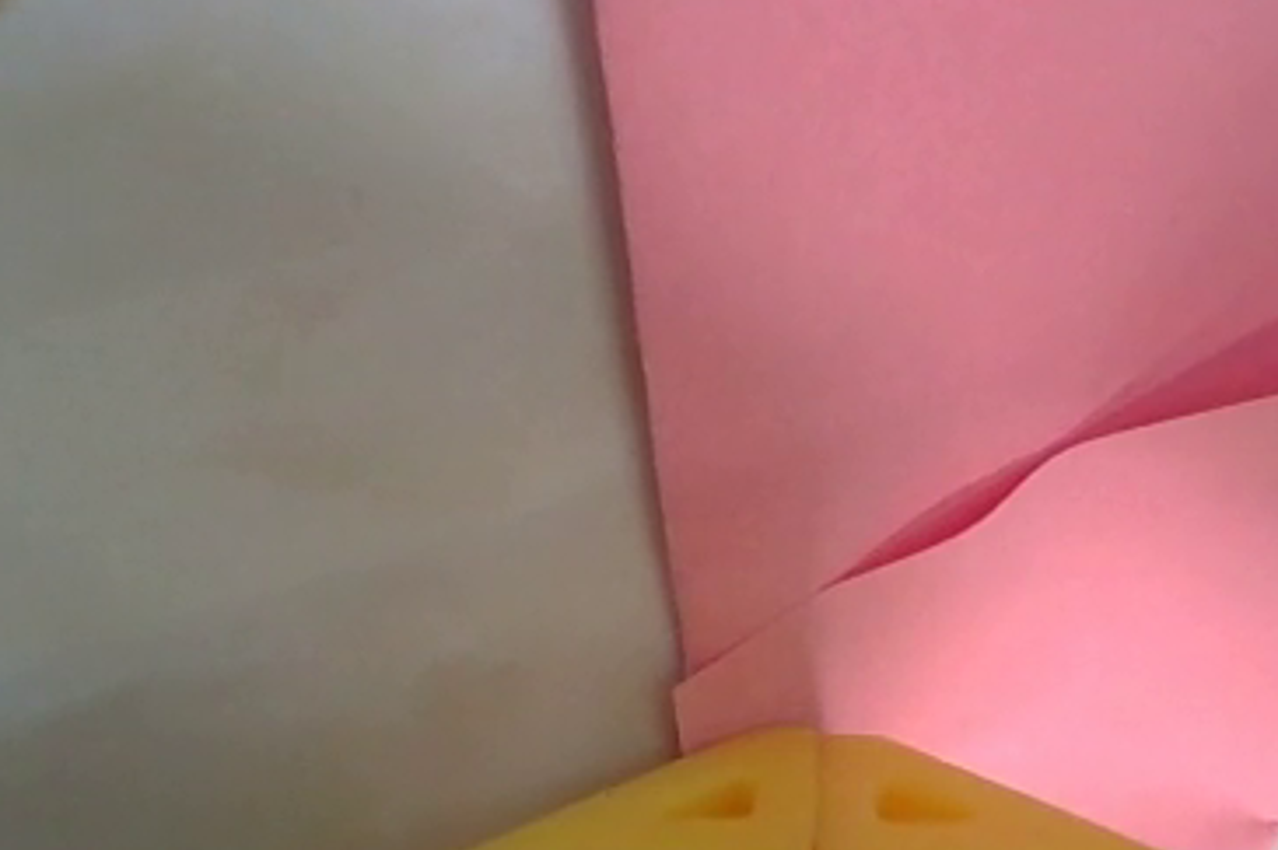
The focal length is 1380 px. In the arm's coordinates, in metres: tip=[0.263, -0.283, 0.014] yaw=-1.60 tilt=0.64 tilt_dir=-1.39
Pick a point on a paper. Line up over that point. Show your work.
Paper: pixel (1146, 145)
Spot straight below the gripper: (806, 789)
Offset right in the image ≈ 0.030 m
Offset up in the image ≈ 0.042 m
Image right, in the arm's axes = (cos(yaw), sin(yaw)) = (cos(-1.60), sin(-1.60)) = (-0.029, -1.000)
Image up, in the arm's axes = (-sin(yaw), cos(yaw)) = (1.000, -0.029)
Move = offset right × image right + offset up × image up = 0.030 × (-0.029, -1.000) + 0.042 × (1.000, -0.029) = (0.041, -0.031) m
Goal = tip + move = (0.263, -0.283) + (0.041, -0.031) = (0.304, -0.314) m
Length of the move = √(0.041² + (-0.031)²) = 0.051 m
Lined up already (within 0.02 m)? 0.051 ≥ 0.02, so no
